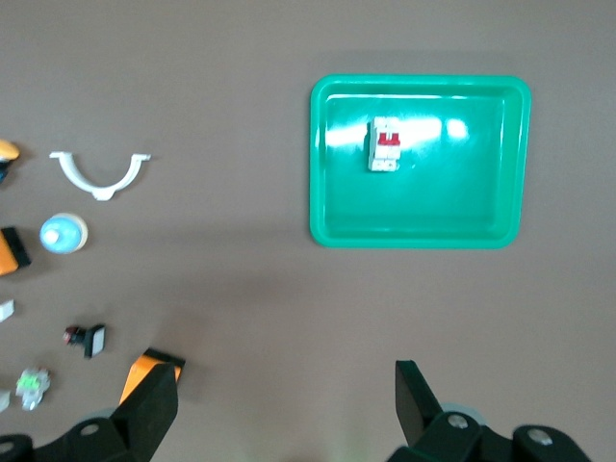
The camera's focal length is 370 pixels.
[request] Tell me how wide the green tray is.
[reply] About 13.1 inches.
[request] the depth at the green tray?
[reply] Estimated at 23.9 inches.
